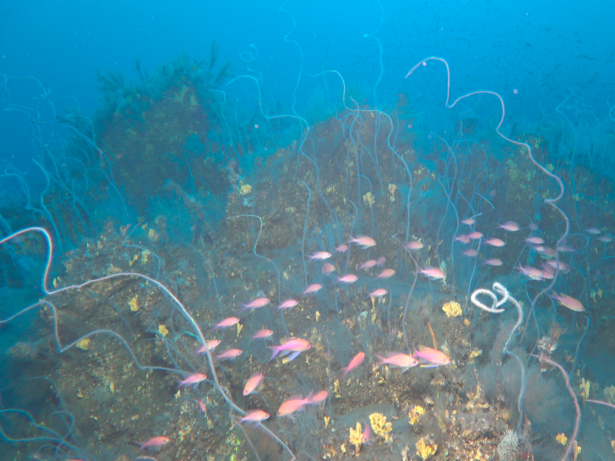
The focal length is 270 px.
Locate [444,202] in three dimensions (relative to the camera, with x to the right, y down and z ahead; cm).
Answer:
(359, -74, 721)

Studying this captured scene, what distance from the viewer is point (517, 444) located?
97.9 inches

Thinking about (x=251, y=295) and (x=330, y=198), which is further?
(x=330, y=198)

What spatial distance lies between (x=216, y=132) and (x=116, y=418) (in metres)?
7.80

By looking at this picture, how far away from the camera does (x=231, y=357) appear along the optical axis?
147 inches

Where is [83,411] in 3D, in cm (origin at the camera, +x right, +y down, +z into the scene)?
(-357, 289, 425)

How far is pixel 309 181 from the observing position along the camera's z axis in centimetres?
765

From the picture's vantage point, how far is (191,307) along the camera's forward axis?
4.91 metres

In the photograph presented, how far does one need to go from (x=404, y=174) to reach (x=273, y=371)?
6152mm

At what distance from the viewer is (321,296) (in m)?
4.83

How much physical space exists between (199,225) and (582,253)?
31.2 feet

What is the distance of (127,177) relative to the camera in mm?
8627

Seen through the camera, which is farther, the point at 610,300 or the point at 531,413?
the point at 610,300

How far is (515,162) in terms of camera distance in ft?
27.5

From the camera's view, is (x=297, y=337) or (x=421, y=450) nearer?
(x=421, y=450)

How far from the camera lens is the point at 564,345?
526cm

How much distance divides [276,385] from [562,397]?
350cm

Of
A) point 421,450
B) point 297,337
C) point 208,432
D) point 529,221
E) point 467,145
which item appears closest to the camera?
point 421,450

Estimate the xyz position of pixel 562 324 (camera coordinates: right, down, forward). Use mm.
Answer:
(5107, 1884, 5526)

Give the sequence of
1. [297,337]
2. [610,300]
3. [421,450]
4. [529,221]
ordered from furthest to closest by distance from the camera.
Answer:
[529,221] → [610,300] → [297,337] → [421,450]

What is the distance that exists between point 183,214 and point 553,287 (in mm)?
9199

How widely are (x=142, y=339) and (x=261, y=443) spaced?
2.75 metres

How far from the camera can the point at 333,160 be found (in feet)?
26.5
